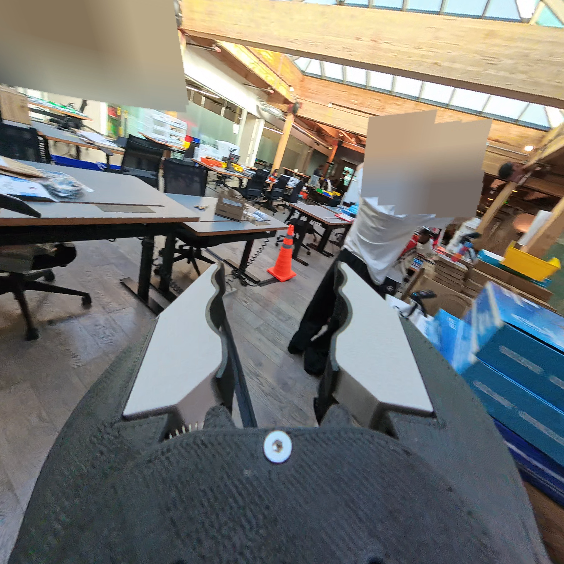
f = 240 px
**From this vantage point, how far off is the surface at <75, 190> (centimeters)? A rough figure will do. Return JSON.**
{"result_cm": 111}

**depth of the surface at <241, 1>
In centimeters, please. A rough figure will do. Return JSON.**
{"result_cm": 408}

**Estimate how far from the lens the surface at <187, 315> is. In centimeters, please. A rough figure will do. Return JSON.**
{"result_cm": 9}

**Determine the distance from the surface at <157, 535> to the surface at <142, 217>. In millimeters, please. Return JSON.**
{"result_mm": 1419}

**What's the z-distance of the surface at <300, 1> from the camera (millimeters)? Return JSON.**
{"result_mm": 3686}

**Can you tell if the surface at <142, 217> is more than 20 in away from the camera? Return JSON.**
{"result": true}

